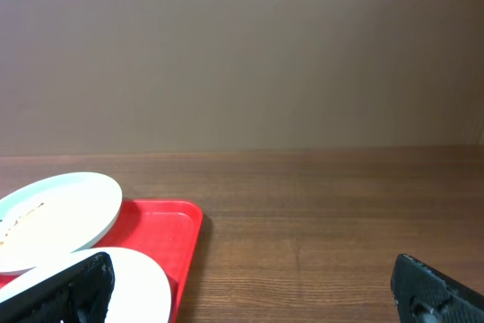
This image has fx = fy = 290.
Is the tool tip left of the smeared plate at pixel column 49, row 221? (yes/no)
no
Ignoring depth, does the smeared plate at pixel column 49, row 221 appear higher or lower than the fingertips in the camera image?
higher
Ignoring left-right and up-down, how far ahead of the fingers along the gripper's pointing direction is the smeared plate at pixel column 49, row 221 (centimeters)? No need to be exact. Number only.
26
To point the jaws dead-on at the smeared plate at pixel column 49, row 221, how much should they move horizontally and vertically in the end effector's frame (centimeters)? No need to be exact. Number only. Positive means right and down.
(-29, 18)
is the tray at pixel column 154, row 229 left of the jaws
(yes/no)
yes
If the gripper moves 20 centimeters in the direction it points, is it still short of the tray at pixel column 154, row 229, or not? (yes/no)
yes
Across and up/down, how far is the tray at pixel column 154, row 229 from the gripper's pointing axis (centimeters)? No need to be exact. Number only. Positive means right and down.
(-14, 18)
